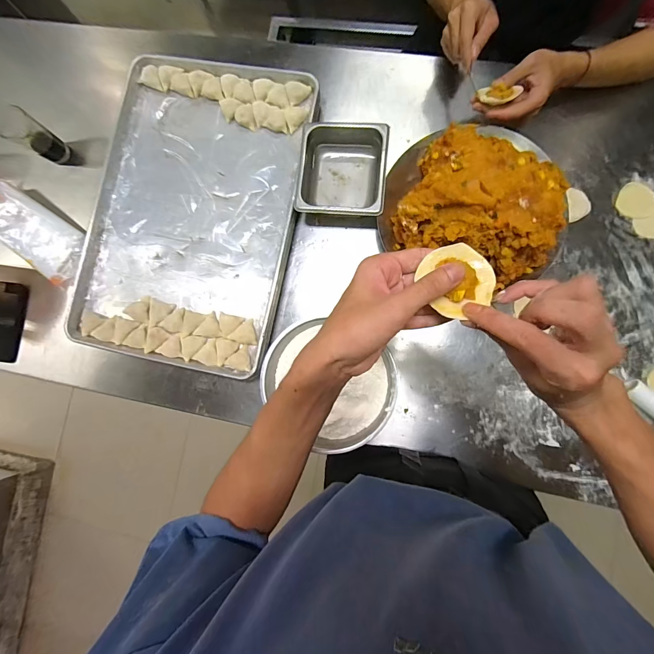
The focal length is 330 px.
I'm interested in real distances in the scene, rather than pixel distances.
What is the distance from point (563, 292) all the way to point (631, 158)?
2.130 feet

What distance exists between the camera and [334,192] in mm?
673

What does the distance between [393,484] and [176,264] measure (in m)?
0.587

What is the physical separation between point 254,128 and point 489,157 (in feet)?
1.509

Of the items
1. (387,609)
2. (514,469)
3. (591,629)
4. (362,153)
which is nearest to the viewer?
(387,609)

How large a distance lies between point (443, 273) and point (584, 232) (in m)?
0.557

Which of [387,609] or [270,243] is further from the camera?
[270,243]

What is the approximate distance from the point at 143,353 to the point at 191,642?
55.0 centimetres

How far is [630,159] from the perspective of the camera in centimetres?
64.7

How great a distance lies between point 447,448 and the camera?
615 millimetres

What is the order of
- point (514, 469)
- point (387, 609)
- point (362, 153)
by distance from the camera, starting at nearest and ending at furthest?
point (387, 609), point (514, 469), point (362, 153)

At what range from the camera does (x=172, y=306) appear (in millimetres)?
673

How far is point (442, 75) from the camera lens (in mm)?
745

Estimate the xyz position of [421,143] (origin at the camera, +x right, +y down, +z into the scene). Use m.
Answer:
(0.177, -0.341, 0.622)

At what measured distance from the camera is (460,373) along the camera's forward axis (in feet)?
2.041

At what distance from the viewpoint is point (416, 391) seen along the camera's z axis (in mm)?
629

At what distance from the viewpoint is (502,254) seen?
524mm

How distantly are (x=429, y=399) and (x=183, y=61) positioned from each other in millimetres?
859

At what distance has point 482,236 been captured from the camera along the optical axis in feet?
1.664

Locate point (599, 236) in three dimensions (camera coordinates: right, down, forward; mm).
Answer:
(514, -170, 630)

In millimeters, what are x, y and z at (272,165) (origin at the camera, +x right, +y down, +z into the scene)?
(-111, -328, 678)

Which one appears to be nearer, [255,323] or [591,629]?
[591,629]

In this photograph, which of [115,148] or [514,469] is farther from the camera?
[115,148]
